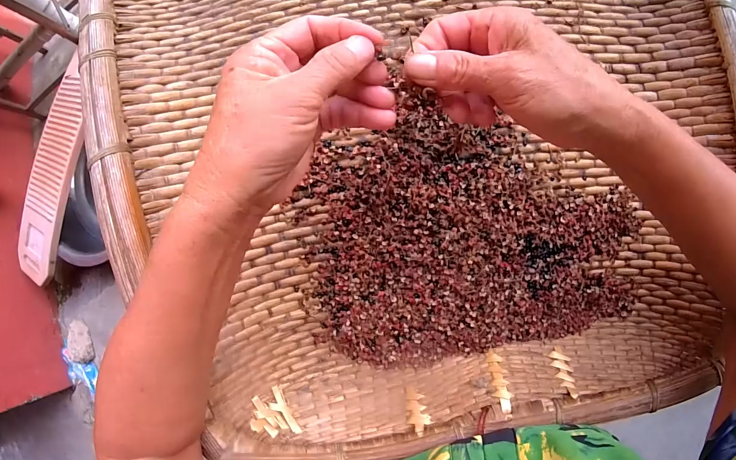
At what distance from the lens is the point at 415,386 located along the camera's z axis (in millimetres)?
336

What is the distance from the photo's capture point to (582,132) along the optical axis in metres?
0.158

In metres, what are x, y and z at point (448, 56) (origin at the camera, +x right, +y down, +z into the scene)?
(0.040, -0.086, 0.167)

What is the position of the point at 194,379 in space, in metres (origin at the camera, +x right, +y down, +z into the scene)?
(-0.106, 0.090, 0.197)

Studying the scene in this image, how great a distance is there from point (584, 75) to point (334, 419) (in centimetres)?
35.0

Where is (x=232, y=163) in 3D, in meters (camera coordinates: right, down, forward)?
(-0.059, -0.030, 0.155)

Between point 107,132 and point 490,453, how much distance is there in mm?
369

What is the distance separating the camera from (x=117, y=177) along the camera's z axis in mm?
234

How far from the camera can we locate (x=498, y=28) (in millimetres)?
159

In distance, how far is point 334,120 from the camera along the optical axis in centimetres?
20.5

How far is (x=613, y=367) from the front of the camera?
0.296 metres

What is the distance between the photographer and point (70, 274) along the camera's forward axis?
33.51 inches

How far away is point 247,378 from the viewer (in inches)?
12.44

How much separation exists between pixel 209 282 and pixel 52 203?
87.6 cm

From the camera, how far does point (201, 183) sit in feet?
0.517

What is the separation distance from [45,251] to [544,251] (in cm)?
106.6
